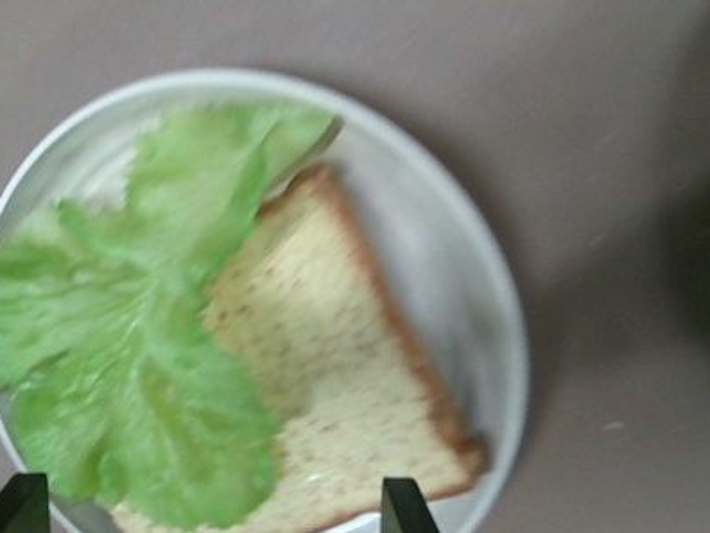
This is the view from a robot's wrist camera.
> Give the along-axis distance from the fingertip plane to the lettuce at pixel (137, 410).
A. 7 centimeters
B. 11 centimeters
A.
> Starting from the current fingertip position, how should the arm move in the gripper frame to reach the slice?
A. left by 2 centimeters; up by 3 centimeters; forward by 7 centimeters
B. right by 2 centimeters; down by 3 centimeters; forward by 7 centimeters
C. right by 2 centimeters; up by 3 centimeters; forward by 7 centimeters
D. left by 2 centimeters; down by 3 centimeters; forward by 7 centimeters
C.
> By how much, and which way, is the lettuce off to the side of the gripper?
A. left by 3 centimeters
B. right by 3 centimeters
A.
